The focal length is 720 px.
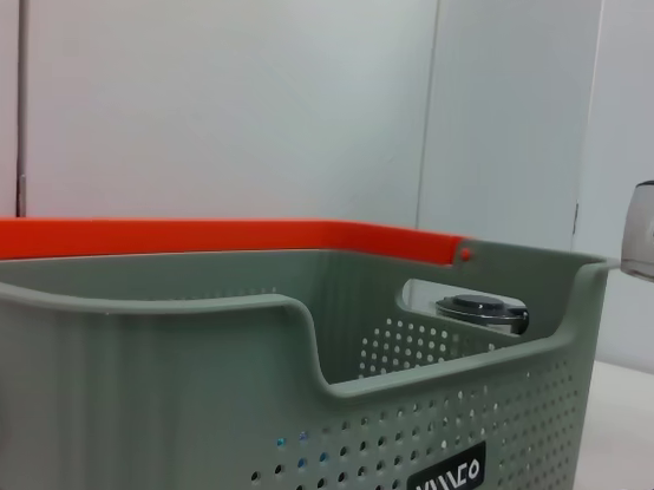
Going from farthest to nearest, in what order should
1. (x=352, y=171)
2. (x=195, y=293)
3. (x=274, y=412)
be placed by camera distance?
1. (x=352, y=171)
2. (x=195, y=293)
3. (x=274, y=412)

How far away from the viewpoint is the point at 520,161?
34.71 inches

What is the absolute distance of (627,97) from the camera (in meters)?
0.97

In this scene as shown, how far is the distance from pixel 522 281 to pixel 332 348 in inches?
6.76

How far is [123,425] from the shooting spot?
0.21 meters

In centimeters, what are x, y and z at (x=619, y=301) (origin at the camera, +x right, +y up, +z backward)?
(39.2, -7.7, -98.0)

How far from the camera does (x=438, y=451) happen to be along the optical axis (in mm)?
312

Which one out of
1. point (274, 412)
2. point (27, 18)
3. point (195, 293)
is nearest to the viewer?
point (274, 412)

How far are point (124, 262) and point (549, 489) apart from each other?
11.47 inches

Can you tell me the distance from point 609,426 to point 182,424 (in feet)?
2.03

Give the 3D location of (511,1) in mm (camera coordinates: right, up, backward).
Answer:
(205, 271, -819)

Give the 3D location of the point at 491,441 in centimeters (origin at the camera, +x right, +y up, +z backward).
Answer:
(7.8, -9.3, -34.3)

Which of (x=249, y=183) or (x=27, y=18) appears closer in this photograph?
(x=27, y=18)

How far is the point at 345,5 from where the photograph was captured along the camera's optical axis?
630 mm

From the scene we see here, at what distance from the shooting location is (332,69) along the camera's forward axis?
629mm

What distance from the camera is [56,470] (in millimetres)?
225

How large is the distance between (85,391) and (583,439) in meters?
0.59

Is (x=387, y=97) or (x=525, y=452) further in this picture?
(x=387, y=97)

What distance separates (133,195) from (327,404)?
0.966 feet

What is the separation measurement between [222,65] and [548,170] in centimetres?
53.4

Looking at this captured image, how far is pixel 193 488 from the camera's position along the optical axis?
22.8 cm

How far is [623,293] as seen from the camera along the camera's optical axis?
0.98 m

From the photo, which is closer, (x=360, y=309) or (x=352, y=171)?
(x=360, y=309)
